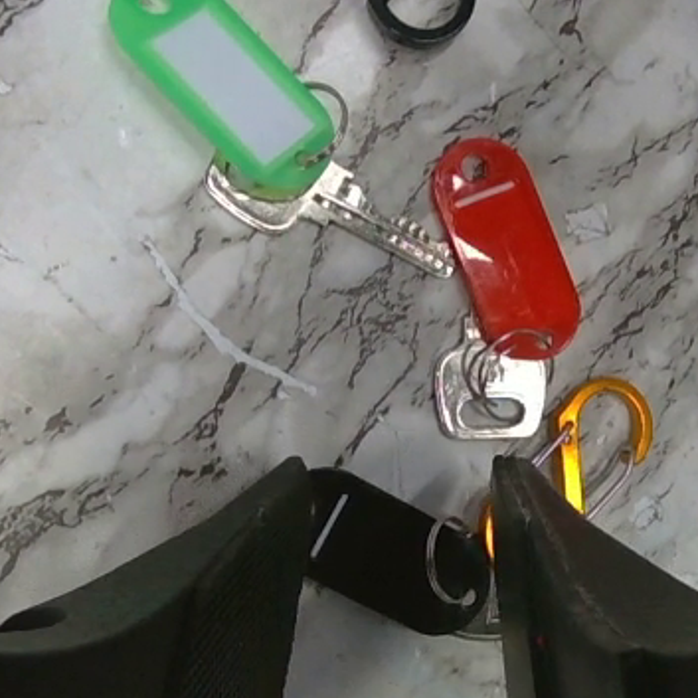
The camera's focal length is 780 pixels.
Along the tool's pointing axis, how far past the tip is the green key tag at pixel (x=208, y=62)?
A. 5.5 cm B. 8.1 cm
A

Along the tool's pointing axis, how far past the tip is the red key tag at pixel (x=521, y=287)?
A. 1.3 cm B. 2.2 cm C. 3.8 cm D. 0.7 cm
C

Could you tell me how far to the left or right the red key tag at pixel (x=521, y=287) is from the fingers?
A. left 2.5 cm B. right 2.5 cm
B

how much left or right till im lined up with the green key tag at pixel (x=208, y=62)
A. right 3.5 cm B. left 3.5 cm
B

